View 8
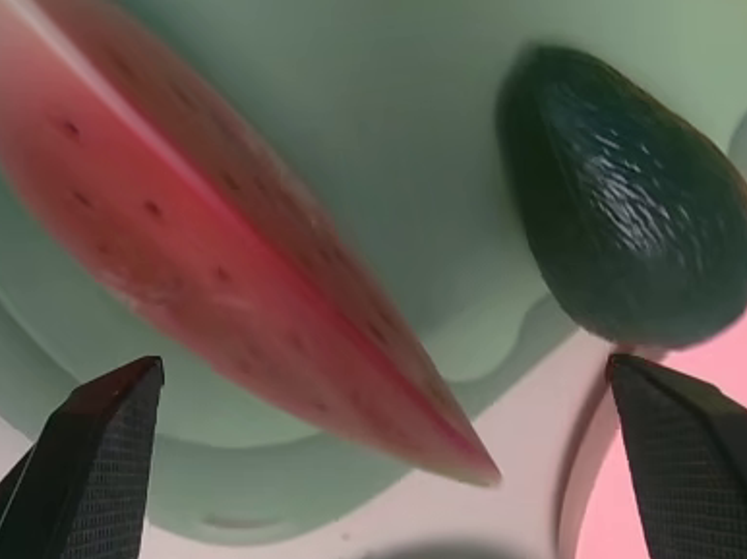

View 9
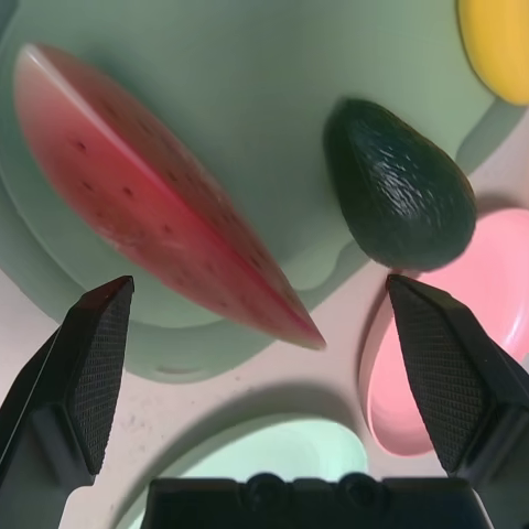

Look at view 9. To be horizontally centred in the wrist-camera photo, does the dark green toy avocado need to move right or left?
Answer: Left
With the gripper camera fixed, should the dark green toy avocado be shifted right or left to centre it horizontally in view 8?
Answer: Left
